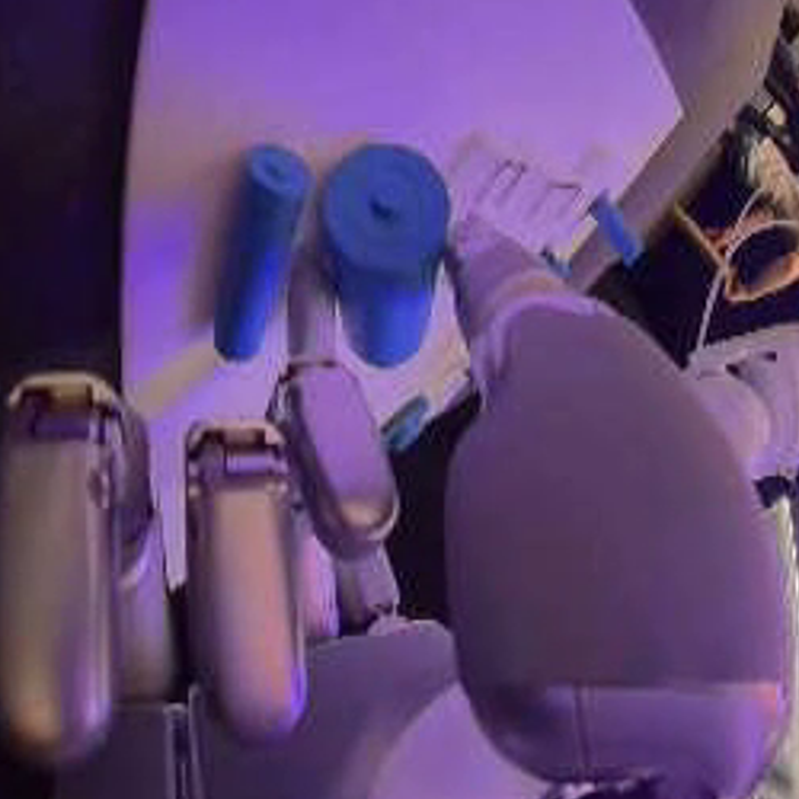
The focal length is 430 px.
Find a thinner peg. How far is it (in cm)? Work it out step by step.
Location: (260, 247)
Opposite edges: (226, 359), (284, 147)
Size in the image = sqrt((284 - 226)**2 + (359 - 147)**2) = 220 px
Actual size ~ 5.1 cm
Depth = focal length * actual size / size in the image = 430 * 5.1 / 220 = 10.0 cm
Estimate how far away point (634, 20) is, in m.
0.14
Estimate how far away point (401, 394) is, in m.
0.32
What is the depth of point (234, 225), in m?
0.09
